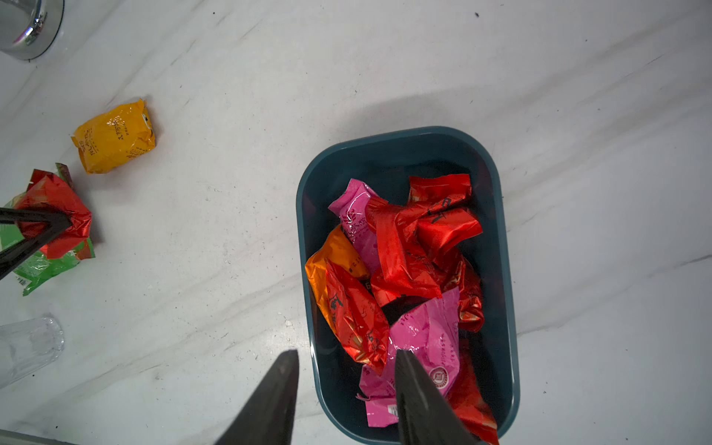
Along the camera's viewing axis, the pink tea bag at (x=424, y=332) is 0.190 metres out.
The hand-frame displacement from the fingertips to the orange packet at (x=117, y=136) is 0.284 metres left, 0.040 metres up and 0.249 metres forward.
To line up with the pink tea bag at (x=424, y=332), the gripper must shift right.
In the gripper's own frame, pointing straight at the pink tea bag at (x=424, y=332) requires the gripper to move down.
